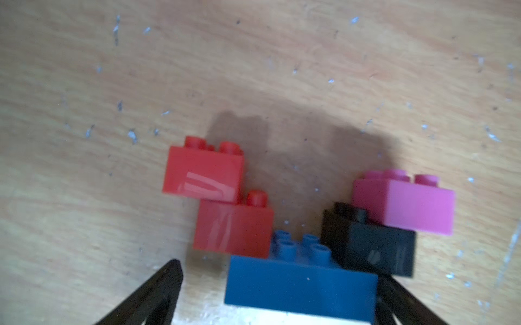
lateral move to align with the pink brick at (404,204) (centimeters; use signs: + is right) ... +6.2
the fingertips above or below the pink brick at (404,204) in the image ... below
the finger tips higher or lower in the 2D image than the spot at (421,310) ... higher
